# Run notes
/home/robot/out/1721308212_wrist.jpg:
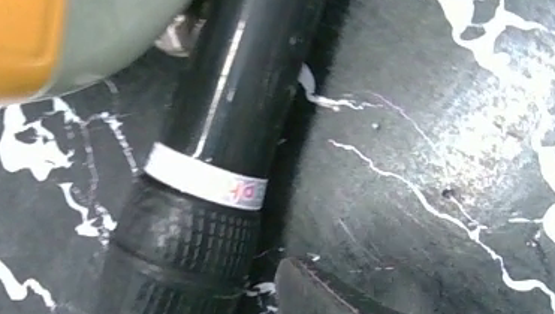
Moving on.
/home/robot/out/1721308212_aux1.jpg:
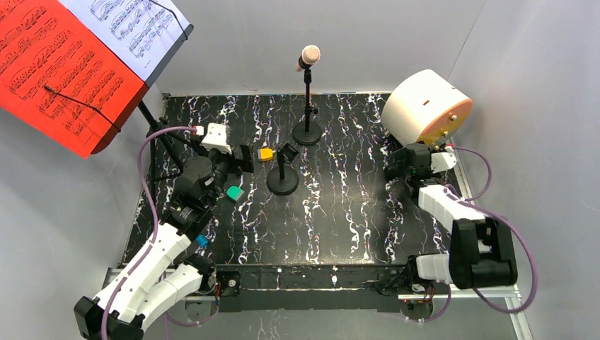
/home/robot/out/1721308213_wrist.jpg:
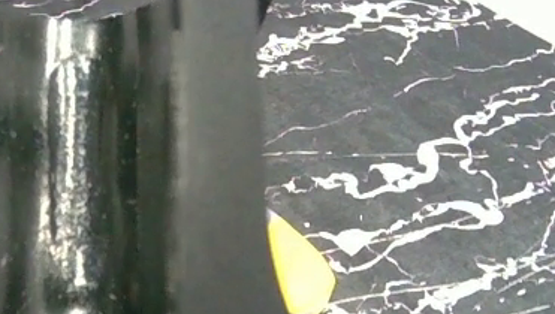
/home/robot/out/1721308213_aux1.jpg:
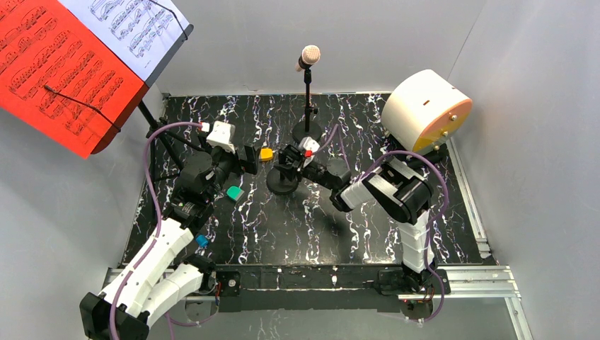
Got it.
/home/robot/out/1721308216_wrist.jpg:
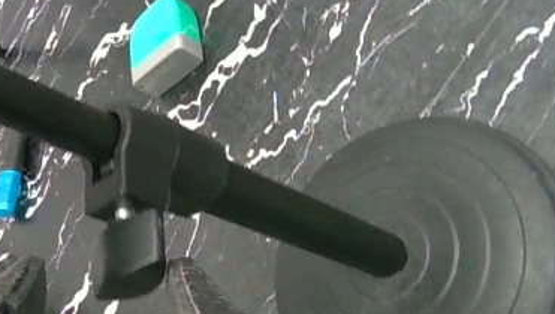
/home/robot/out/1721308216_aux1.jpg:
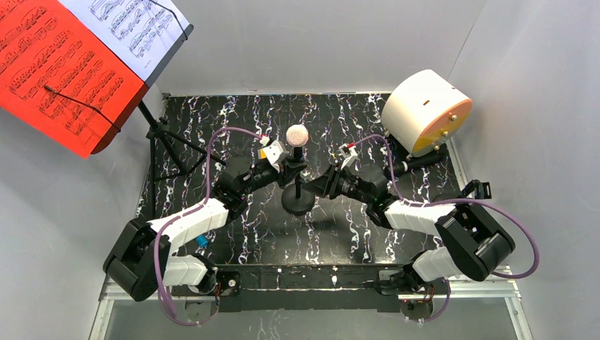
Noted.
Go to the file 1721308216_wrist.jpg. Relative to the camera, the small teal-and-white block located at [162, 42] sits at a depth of 37.2 cm.
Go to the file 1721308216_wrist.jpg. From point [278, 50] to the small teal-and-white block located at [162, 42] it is 7.4 cm.
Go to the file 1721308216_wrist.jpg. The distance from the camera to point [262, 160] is 32.2 cm.
